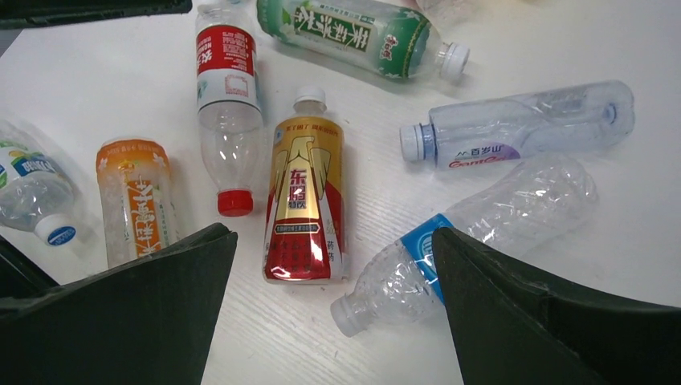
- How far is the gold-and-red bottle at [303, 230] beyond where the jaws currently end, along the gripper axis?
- Around 67 mm forward.
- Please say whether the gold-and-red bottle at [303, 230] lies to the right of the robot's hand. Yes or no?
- No.
